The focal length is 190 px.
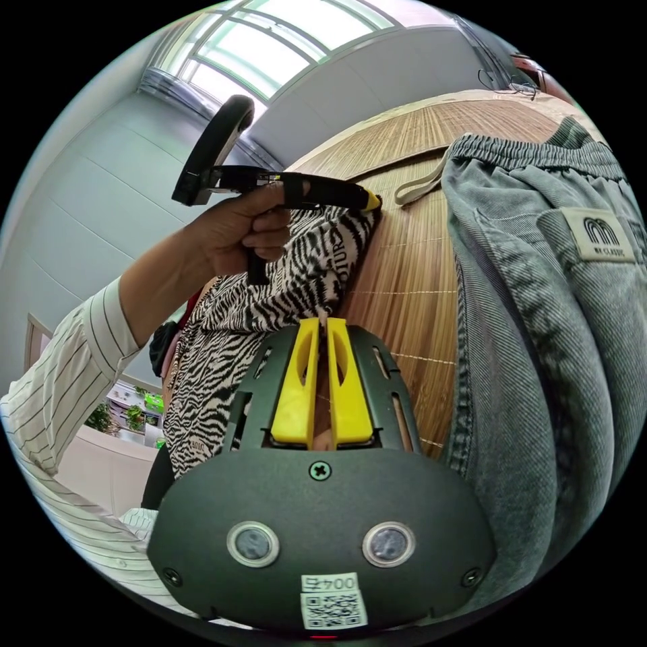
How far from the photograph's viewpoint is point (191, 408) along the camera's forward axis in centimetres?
33.6

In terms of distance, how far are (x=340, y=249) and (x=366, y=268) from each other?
3.3cm

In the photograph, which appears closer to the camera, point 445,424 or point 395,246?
point 445,424

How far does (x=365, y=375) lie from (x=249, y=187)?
16.9 cm

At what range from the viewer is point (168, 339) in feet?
2.441

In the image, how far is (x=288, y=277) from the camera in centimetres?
26.1

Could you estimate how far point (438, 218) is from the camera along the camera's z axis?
0.153 m

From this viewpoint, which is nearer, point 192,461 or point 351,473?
point 351,473

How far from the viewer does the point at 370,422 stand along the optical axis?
64mm

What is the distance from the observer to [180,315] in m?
0.774

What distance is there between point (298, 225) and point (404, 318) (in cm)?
30.2

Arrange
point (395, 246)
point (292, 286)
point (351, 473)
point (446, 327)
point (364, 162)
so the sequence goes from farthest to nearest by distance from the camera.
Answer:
point (364, 162) → point (292, 286) → point (395, 246) → point (446, 327) → point (351, 473)

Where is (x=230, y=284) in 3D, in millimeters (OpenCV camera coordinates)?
(-260, -120, 466)

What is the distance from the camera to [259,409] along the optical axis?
0.067 m

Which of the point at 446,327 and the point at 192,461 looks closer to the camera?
the point at 446,327

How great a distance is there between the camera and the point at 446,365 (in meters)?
0.107

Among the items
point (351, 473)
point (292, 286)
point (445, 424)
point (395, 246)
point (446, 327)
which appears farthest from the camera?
point (292, 286)

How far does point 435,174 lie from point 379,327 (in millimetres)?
217

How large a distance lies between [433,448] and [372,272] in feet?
0.523

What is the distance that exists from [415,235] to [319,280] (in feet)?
0.362

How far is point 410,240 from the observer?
0.541ft

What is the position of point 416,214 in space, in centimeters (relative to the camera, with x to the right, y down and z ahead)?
(10.1, -12.6, 17.2)

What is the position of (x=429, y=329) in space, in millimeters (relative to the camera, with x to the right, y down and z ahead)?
(75, 1, 124)
